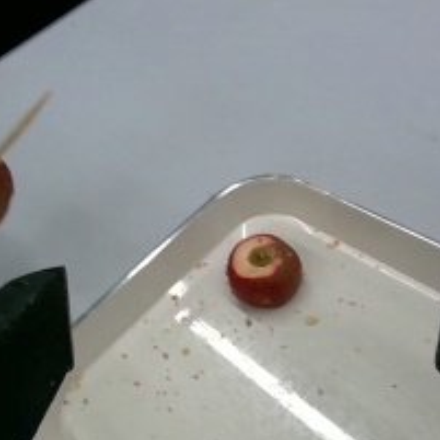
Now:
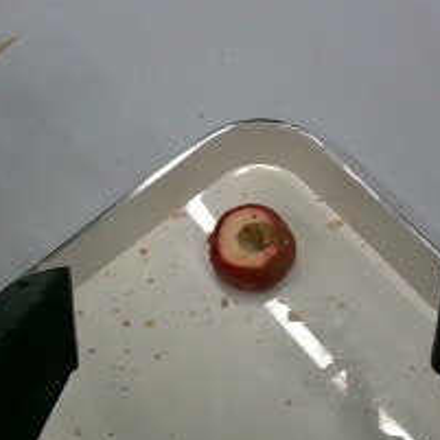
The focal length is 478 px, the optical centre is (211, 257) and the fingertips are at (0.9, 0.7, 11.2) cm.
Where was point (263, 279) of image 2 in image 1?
[276, 291]
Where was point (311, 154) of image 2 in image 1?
[301, 194]
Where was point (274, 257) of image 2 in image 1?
[281, 266]
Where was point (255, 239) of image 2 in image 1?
[263, 259]
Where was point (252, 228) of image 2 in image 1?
[260, 251]
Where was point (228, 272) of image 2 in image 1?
[246, 291]
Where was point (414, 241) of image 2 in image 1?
[407, 238]
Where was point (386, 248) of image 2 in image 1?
[381, 252]
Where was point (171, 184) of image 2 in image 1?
[190, 241]
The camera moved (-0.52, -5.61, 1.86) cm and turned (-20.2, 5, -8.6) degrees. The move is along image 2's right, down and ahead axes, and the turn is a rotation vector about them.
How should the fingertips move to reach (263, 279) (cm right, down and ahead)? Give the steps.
Same point in image 1: (276, 291)
Lens distortion: small
With the camera's turn undone = (276, 291) rotated by (20.2, -5, 8.6) degrees = (242, 126)
Parallax in y = 126 − 279 = -153 px
Pixels from centre = 126 − 257 = -131 px
Depth = (focal length × move down − pixels from centre × move ahead) ÷ parallax = (478 × (-5.61) − (-131) × 1.86) ÷ (-153) = (-2681.58 − (-243.66)) ÷ (-153) = -2437.92 ÷ (-153) = 15.9 cm
Right of the camera = (x − centre x) × depth ÷ focal length = (263 − 211) × 15.9 ÷ 478 = 1.7 cm
Down from the camera = (y − centre y) × depth ÷ focal length = (279 − 257) × 15.9 ÷ 478 = 0.7 cm
Offset = (right, down, depth) − fingertips = (1.7, 0.7, 15.9) − (0.9, 0.7, 11.2) = (0.8, 0.0, 4.7) cm
Between the fingers? no
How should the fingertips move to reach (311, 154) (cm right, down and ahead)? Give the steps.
Same point in image 1: (301, 194)
Lens distortion: small
With the camera's turn undone = (301, 194) rotated by (20.2, -5, 8.6) degrees = (289, 22)
Parallax in y = 22 − 154 = -132 px
Pixels from centre = 22 − 257 = -235 px
Depth = (focal length × move down − pixels from centre × move ahead) ÷ parallax = (478 × (-5.61) − (-235) × 1.86) ÷ (-132) = (-2681.58 − (-437.1)) ÷ (-132) = -2244.48 ÷ (-132) = 17.0 cm
Right of the camera = (x − centre x) × depth ÷ focal length = (311 − 211) × 17.0 ÷ 478 = 3.6 cm
Down from the camera = (y − centre y) × depth ÷ focal length = (154 − 257) × 17.0 ÷ 478 = -3.7 cm
Offset = (right, down, depth) − fingertips = (3.6, -3.7, 17.0) − (0.9, 0.7, 11.2) = (2.7, -4.4, 5.8) cm
Between the fingers? no
